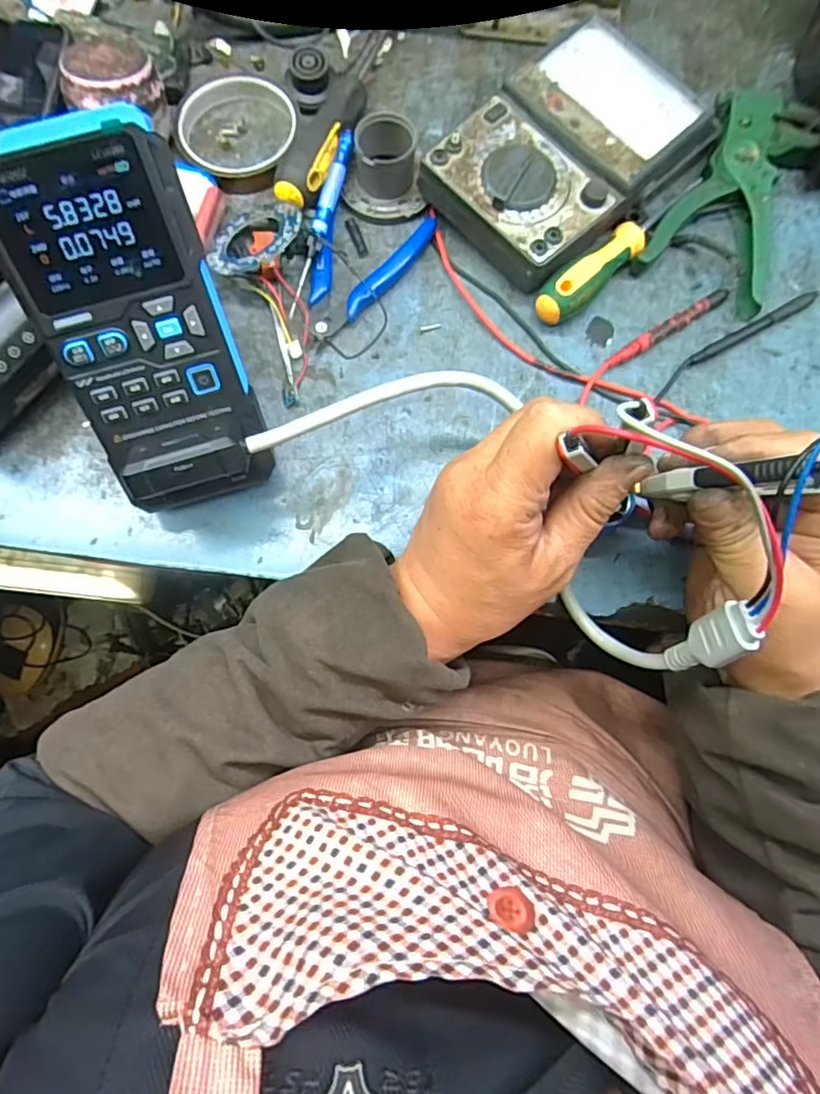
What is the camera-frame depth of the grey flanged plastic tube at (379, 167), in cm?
39.7
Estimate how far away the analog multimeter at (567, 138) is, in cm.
39.3
